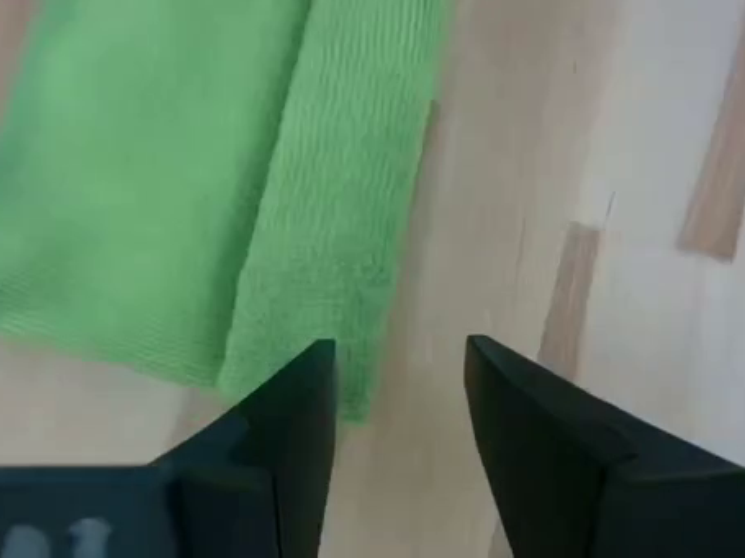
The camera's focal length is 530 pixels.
Measured sideways from the fingers, the position of the green towel located at 171,229 is 0.060 metres to the left.
